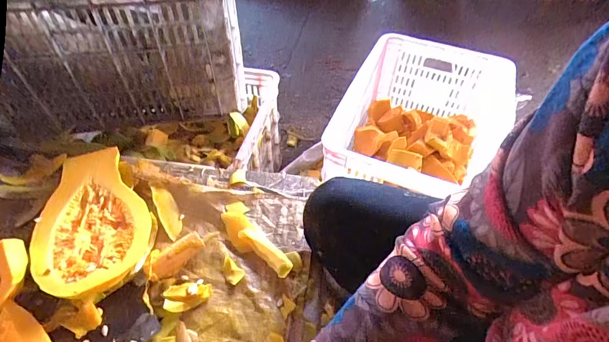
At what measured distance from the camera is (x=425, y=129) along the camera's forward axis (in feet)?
3.198

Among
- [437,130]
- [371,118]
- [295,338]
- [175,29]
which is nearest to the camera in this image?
[295,338]

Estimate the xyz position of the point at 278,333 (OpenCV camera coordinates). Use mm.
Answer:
(-34, 207, 452)

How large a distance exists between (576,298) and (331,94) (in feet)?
3.967

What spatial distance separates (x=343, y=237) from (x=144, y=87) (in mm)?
495

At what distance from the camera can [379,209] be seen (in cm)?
44.4

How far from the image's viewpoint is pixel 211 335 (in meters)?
0.453

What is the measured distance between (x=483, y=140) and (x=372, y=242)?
71.7cm

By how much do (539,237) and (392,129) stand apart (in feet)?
2.942

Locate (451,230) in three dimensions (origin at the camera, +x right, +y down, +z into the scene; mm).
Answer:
(114, 47, 276)

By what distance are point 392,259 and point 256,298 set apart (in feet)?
0.815

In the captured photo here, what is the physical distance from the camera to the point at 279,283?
1.633 ft

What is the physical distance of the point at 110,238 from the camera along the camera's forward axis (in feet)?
1.551

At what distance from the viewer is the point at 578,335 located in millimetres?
189

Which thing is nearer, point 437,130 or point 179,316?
point 179,316

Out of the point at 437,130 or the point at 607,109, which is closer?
the point at 607,109

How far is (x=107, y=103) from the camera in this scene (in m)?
0.701

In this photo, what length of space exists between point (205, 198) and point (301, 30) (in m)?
1.262

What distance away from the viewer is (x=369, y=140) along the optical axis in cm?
102.0

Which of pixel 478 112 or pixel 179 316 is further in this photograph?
pixel 478 112

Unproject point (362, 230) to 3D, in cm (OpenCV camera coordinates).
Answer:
(7.5, 7.7, 45.7)

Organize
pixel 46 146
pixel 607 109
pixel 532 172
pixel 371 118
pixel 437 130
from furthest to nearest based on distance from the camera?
pixel 371 118 → pixel 437 130 → pixel 46 146 → pixel 532 172 → pixel 607 109

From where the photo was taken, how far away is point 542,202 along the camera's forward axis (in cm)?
20.2
